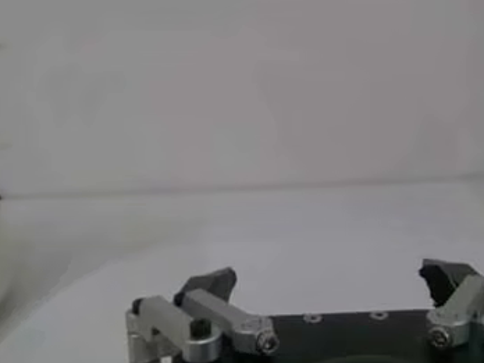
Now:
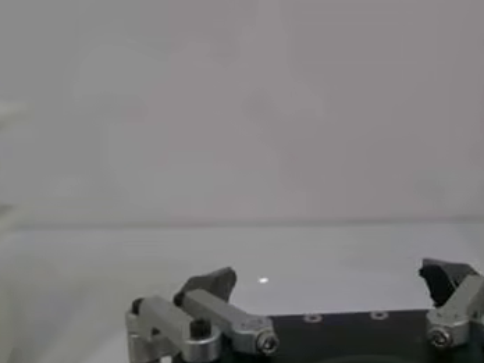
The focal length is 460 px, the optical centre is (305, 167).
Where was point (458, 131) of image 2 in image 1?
[465, 83]
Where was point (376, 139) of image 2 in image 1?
[380, 95]
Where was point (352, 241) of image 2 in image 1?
[358, 198]
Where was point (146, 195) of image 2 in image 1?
[155, 161]
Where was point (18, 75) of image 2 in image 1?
[30, 47]
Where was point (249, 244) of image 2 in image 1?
[254, 203]
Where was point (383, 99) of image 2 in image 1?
[385, 53]
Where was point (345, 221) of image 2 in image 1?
[353, 182]
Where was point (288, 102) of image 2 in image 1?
[289, 60]
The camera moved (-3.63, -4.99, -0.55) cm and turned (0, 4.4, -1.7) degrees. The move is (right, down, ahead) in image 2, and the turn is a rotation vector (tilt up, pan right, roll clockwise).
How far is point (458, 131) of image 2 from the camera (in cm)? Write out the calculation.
Match in image 1: (465, 83)
Lens distortion: small
Without the rotation = (465, 83) rotated by (0, -4.4, 1.7) degrees = (429, 89)
Parallax in y = 89 - 131 = -42 px
Pixels from centre = 89 - 167 = -78 px
Depth = (focal length * move down - pixels from centre * move ahead) / parallax = (460 * (-4.99) - (-78) * (-0.55)) / (-42) = (-2295.4 - 42.9) / (-42) = -2338.3 / (-42) = 55.7 cm
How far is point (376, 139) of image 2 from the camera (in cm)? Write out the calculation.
Match in image 1: (380, 95)
Lens distortion: small
Without the rotation = (380, 95) rotated by (0, -4.4, 1.7) degrees = (346, 97)
Parallax in y = 97 - 139 = -42 px
Pixels from centre = 97 - 167 = -70 px
Depth = (focal length * move down - pixels from centre * move ahead) / parallax = (460 * (-4.99) - (-70) * (-0.55)) / (-42) = (-2295.4 - 38.5) / (-42) = -2333.9 / (-42) = 55.6 cm
